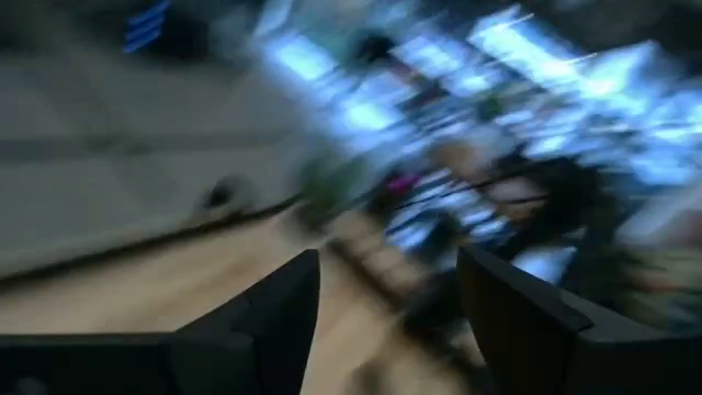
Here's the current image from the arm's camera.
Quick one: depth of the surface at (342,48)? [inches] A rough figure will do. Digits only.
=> 143
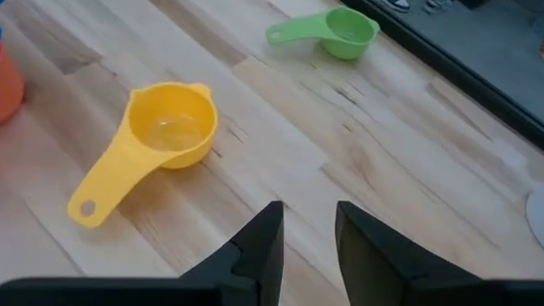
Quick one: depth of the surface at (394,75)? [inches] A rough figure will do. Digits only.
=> 16
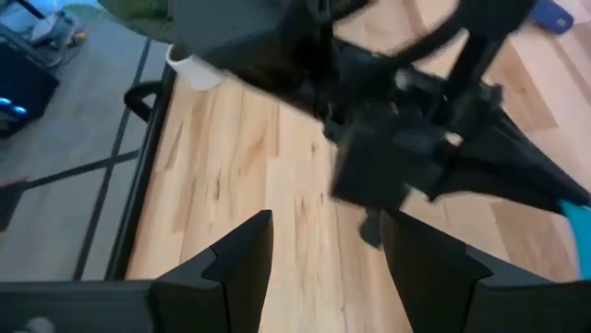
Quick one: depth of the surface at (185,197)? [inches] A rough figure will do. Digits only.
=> 19
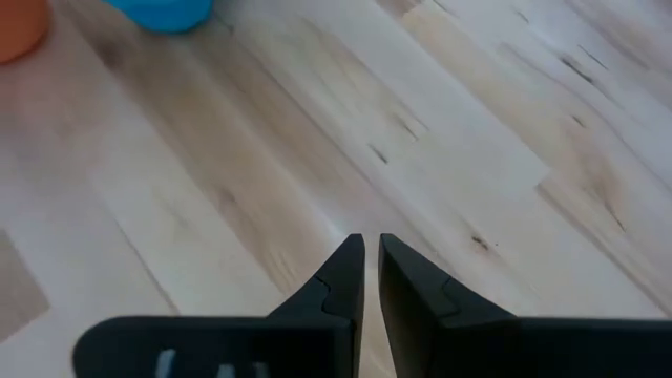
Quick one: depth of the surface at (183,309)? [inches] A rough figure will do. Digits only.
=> 7
